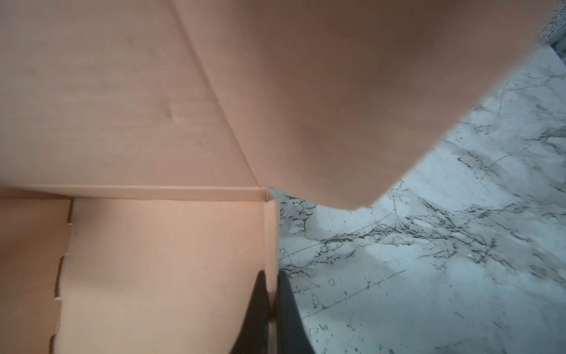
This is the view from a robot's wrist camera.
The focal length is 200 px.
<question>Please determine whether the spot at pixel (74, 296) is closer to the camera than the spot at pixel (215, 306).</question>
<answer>No.</answer>
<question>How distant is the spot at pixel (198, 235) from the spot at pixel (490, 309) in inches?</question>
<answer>10.6</answer>
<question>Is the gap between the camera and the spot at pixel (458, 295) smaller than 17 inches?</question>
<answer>Yes.</answer>
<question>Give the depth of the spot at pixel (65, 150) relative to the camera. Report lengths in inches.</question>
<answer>2.6</answer>
